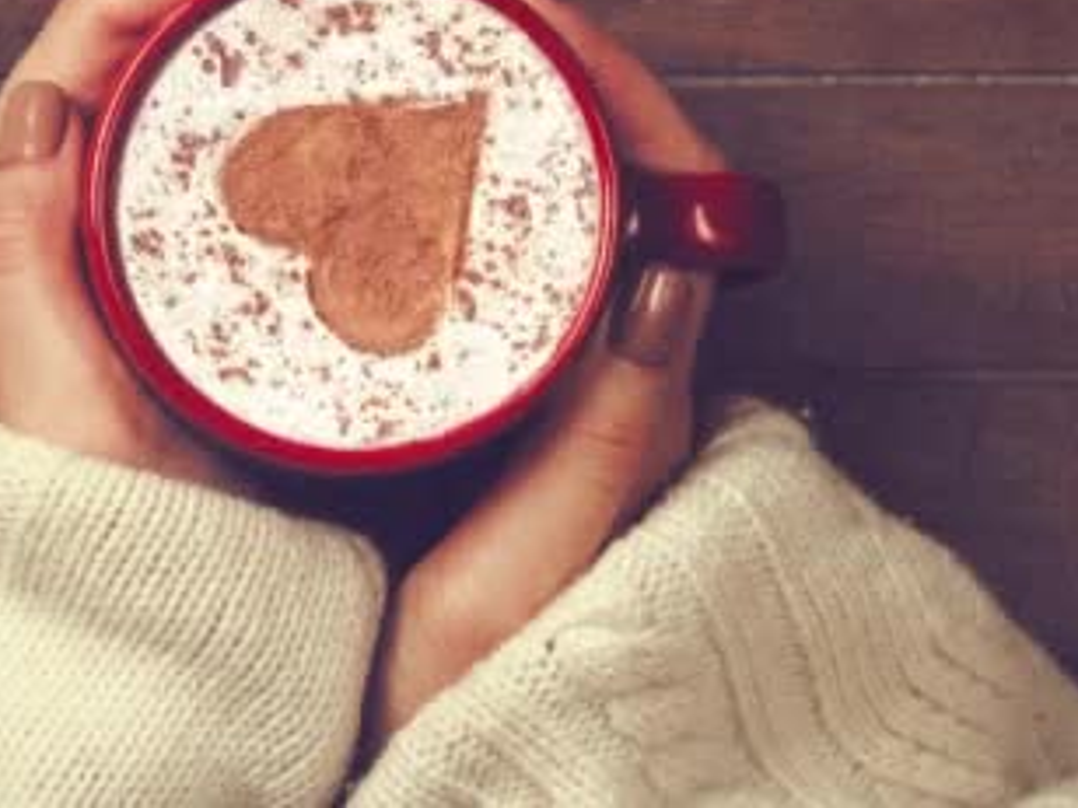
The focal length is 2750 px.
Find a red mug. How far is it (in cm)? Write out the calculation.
Position in the image: (628, 218)
Opposite edges: (82, 218), (782, 218)
Span in pixels = 782 − 82 = 700 px
Real span ≈ 12.2 cm
Depth = focal length × real span ÷ span in pixels = 2750 × 12.2 ÷ 700 = 47.9 cm
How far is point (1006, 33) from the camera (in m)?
0.607
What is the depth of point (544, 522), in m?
0.503
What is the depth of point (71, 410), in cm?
48.9
